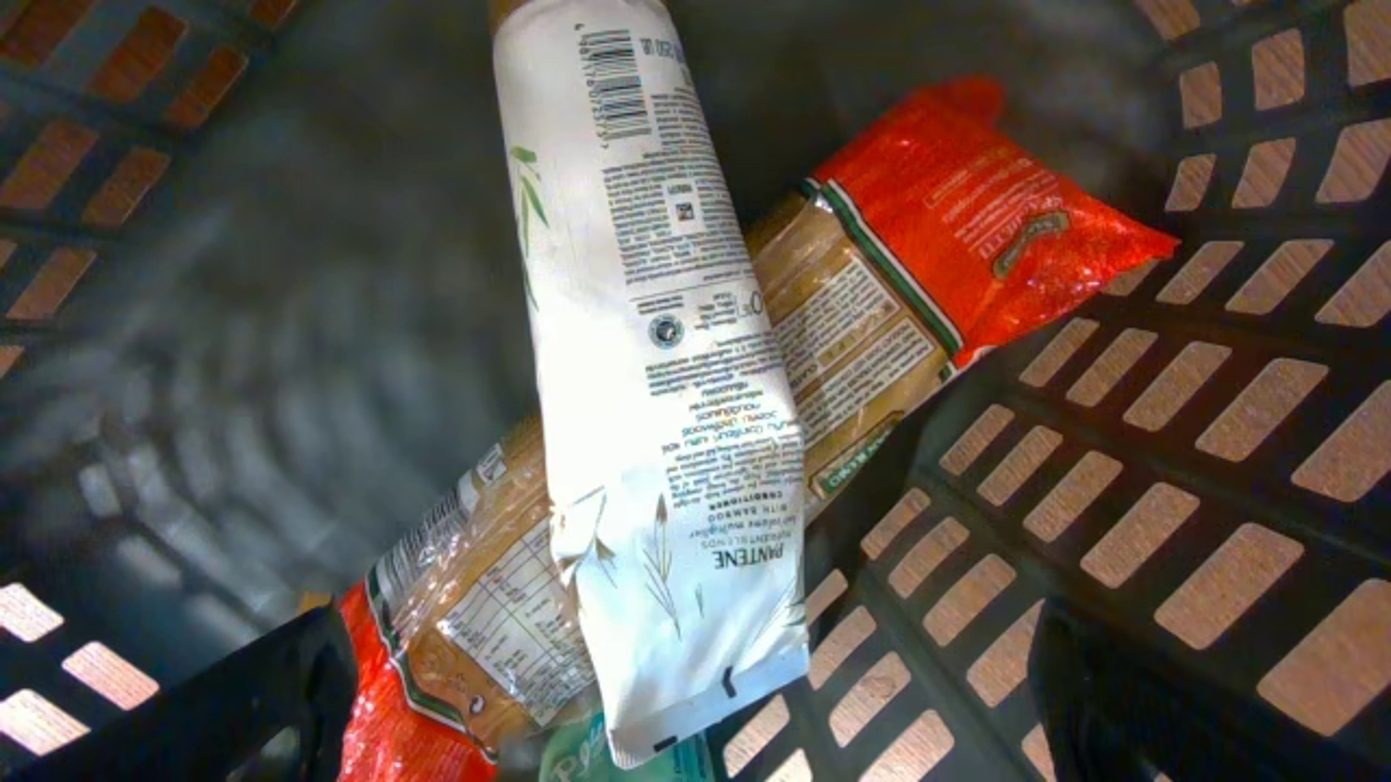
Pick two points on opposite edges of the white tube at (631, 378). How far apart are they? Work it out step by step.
True size: about 6.2 cm
Opposite edges: (538, 389), (778, 361)
Size in the image = sqrt((778 - 538)^2 + (389 - 361)^2) = 242 px
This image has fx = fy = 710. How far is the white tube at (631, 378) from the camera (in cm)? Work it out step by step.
Distance from the camera = focal length * true size / size in the image = 710 * 6.2 / 242 = 18.2 cm
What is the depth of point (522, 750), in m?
0.218
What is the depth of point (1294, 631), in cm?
11.8
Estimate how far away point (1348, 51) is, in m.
0.163
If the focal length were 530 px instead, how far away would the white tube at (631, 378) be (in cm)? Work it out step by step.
Distance from the camera = focal length * true size / size in the image = 530 * 6.2 / 242 = 13.6 cm
